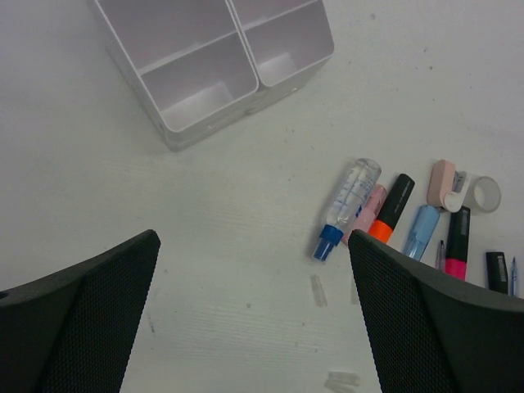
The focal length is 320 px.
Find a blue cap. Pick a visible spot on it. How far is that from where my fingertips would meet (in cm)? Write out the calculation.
Where the fingertips would meet: pixel (249, 251), depth ≈ 14.8 cm
Blue cap: pixel (421, 232), depth ≈ 39.0 cm
Ahead = object depth - fingertip depth = 39.0 - 14.8 = 24.2 cm
Right of the fingertips ≈ 19.7 cm
Down from the fingertips ≈ 1.7 cm
Distance = √(ahead² + right² + down²) = √(24.2² + 19.7² + 1.7²) = 31.3 cm
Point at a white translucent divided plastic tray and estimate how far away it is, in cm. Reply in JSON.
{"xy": [205, 63], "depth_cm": 28.7}
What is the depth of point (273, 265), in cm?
34.9
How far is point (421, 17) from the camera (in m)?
0.45
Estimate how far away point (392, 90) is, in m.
0.42
